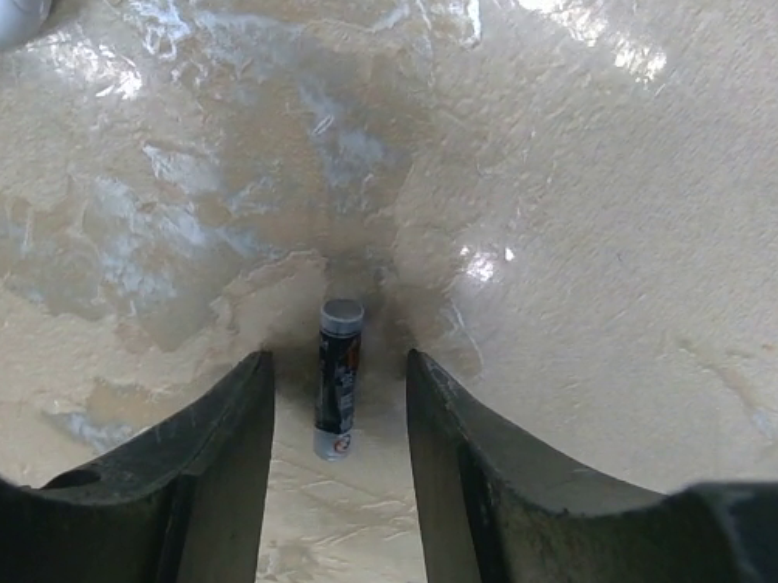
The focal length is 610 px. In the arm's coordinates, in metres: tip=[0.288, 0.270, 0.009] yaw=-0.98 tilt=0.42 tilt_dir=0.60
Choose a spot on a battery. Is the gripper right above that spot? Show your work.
Battery: at (340, 313)
Where the gripper would land: (338, 364)
Offset right in the picture ≈ 0.000 m
Offset up in the picture ≈ 0.016 m
Picture right, in the arm's axes = (cos(yaw), sin(yaw)) = (cos(-0.98), sin(-0.98)) = (0.557, -0.830)
Picture up, in the arm's axes = (-sin(yaw), cos(yaw)) = (0.830, 0.557)
Move = offset right × picture right + offset up × picture up = 0.000 × (0.557, -0.830) + 0.016 × (0.830, 0.557) = (0.013, 0.009) m
Goal = tip + move = (0.288, 0.270) + (0.013, 0.009) = (0.301, 0.279) m
Distance to move = √(0.013² + 0.009²) = 0.016 m
Lined up (within 0.02 m)? 0.016 < 0.02, so yes
